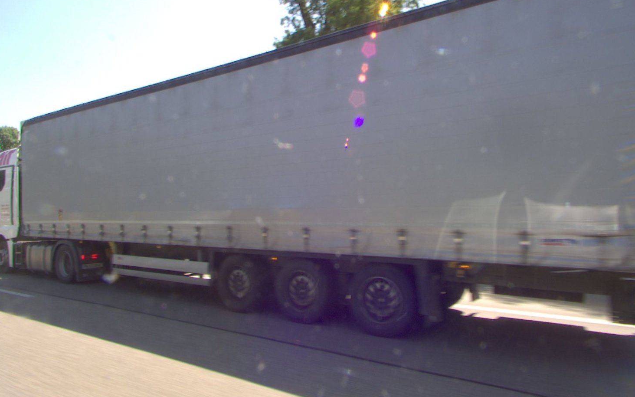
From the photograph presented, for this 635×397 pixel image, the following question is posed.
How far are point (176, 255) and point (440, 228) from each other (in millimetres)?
5780

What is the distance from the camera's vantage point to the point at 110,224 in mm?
9145

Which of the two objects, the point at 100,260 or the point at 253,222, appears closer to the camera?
the point at 253,222

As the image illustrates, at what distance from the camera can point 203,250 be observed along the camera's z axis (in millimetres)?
8288

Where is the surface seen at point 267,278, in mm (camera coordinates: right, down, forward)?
(-764, 1192, 6530)

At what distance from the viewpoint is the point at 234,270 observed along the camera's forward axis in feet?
23.6

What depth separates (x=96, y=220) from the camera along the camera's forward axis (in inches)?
367

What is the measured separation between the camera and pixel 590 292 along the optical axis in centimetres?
454

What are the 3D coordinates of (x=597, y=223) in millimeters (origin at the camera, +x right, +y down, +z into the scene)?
(2895, 244, 4345)

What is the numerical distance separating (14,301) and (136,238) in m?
2.39

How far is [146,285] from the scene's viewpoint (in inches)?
398

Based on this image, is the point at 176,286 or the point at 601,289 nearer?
the point at 601,289

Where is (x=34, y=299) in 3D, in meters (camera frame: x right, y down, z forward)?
(-5.39, 1.86, 8.14)

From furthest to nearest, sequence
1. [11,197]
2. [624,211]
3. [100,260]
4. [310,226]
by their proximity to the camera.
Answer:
[11,197] > [100,260] > [310,226] > [624,211]

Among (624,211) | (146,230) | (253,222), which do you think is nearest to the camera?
(624,211)

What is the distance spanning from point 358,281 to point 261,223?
1715 millimetres

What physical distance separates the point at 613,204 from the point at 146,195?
7.58 metres

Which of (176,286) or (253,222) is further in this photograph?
(176,286)

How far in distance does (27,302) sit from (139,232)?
2304 millimetres

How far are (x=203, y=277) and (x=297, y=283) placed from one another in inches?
147

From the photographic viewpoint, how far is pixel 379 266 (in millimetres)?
6059

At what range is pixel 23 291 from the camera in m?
9.09

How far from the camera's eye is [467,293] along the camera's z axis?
6.46 m
